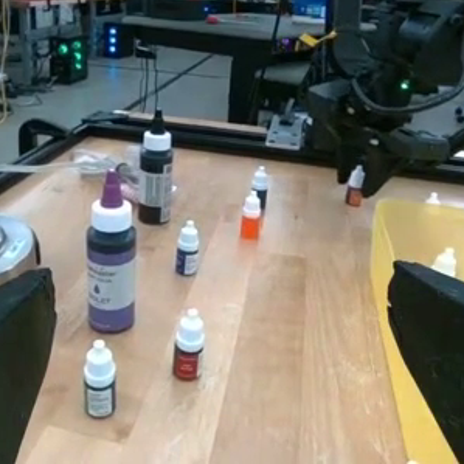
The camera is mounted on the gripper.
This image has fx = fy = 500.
After a horizontal flip (left swapped with right), which half of the image would the purple bottle @ (x=110, y=232) be in, left or right?

right

After applying np.flipud to the image, which would appear higher, the small bottle @ (x=100, y=365) or the purple bottle @ (x=110, y=232)?

the small bottle

